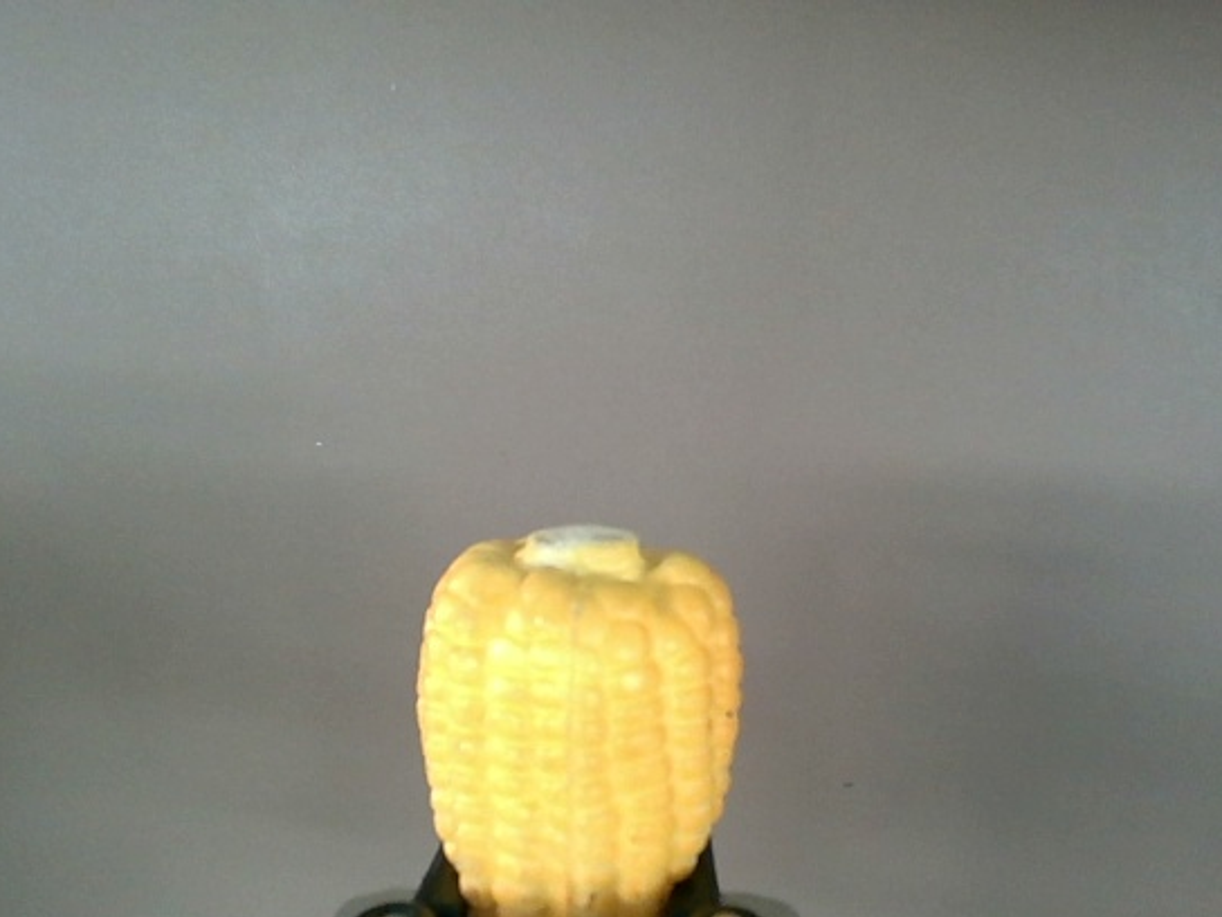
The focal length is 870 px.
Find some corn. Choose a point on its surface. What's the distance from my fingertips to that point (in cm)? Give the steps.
Where the fingertips would meet: pixel (586, 859), depth: about 16.4 cm
Corn: pixel (580, 664), depth: about 11.8 cm
Forward = object depth - fingertip depth = 11.8 - 16.4 = -4.6 cm
Right of the fingertips: about 0.2 cm
Down from the fingertips: about -4.3 cm
Straight-line distance = sqrt(forward^2 + right^2 + down^2) = sqrt((-4.6)^2 + 0.2^2 + (-4.3)^2) = 6.3 cm
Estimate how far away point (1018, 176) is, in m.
0.328
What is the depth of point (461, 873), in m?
0.131
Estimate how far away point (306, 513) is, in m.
0.383
